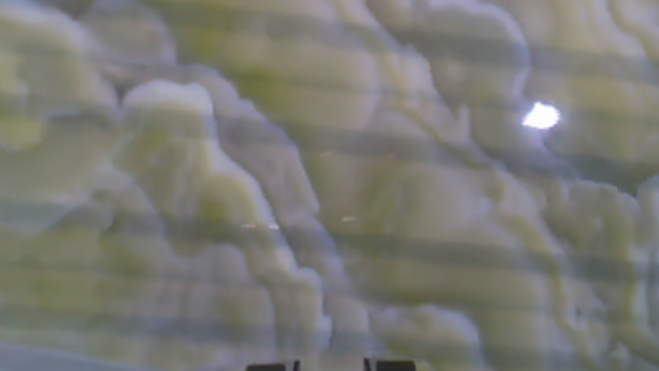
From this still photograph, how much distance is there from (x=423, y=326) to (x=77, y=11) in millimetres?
176

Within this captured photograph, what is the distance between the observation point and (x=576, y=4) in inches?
11.37

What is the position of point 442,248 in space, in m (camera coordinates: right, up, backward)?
(0.044, -0.024, -0.306)

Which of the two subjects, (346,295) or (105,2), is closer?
(105,2)

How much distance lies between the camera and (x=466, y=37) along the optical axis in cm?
28.9

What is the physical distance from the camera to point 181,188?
0.966ft

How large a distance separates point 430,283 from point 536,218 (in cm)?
4.8

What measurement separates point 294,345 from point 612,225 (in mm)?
134

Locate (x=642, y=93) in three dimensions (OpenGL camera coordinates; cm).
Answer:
(12.0, 3.5, -29.8)

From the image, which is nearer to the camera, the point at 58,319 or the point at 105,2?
the point at 105,2

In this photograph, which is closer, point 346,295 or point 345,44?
point 345,44

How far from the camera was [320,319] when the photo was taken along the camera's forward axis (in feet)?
1.01

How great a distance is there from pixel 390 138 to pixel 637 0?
105 millimetres

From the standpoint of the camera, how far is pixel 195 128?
0.951 ft

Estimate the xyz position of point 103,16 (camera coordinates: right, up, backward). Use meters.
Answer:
(-0.080, 0.060, -0.280)

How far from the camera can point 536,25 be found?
29.0cm

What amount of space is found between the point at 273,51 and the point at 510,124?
0.09 metres

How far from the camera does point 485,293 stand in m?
0.31

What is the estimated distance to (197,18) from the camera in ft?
0.92

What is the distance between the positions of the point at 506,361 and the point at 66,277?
0.572 ft

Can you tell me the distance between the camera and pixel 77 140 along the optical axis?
288 millimetres
